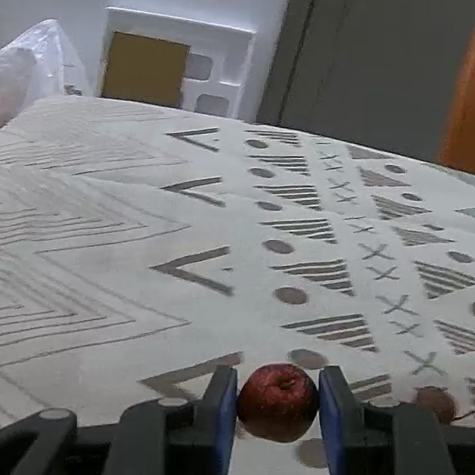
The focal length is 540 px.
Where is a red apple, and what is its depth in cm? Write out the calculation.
Position in the image: (280, 396)
Opposite edges: (261, 436), (296, 366)
Apparent size = √((296 − 261)² + (436 − 366)²) = 78 px
Real size ≈ 2.0 cm
Depth = focal length × real size / apparent size = 540 × 2.0 / 78 = 13.8 cm
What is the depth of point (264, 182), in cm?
38.4
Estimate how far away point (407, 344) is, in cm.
27.5
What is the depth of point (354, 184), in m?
0.422
